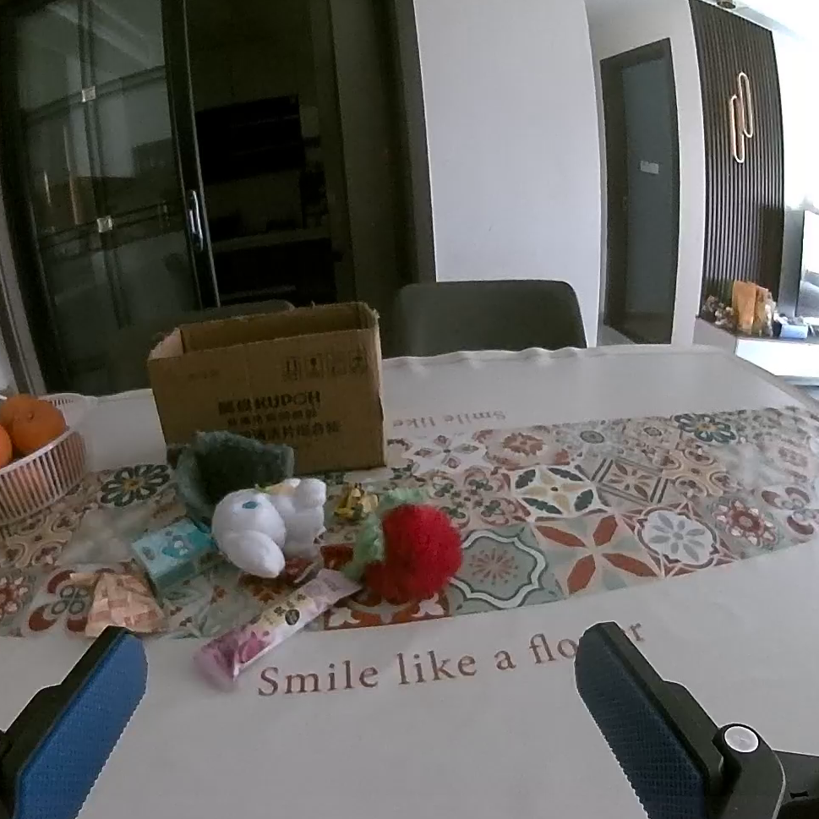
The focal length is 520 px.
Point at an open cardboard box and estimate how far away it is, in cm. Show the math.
Location: (269, 396)
Opposite edges: (156, 405), (380, 383)
Span in pixels = √((380 − 156)² + (405 − 383)²) = 225 px
Physical span ≈ 23.4 cm
Depth = focal length × physical span ÷ span in pixels = 520 × 23.4 ÷ 225 = 54.1 cm
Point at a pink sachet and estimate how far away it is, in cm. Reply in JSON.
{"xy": [273, 633], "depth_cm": 35.5}
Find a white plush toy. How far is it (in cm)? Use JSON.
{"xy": [269, 527], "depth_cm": 39.2}
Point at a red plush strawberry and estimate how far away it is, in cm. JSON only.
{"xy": [417, 553], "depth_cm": 37.5}
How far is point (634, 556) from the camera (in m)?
0.405
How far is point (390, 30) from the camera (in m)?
1.268
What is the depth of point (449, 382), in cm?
77.5
